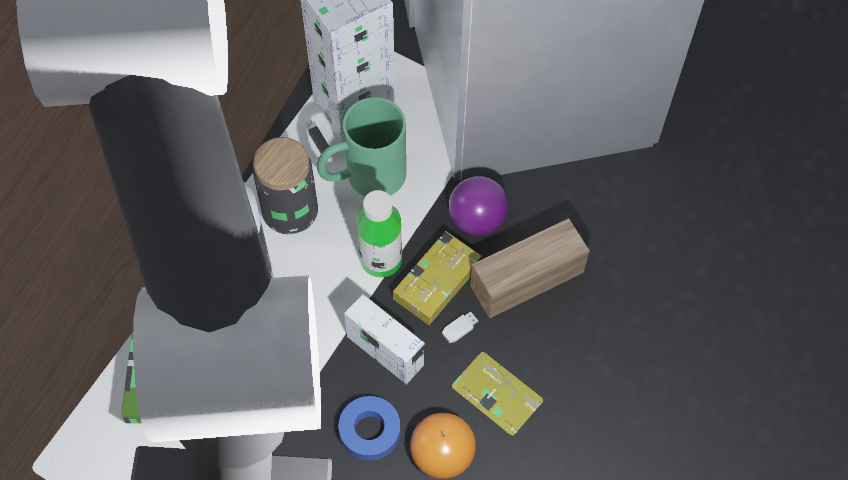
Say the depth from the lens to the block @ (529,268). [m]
1.40 meters
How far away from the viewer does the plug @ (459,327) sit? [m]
1.42 meters
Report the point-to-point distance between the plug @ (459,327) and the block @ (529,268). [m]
0.10 meters
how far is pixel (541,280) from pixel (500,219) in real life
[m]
0.08 meters
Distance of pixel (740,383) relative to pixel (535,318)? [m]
0.23 meters
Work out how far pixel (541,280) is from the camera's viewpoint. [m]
1.41 meters
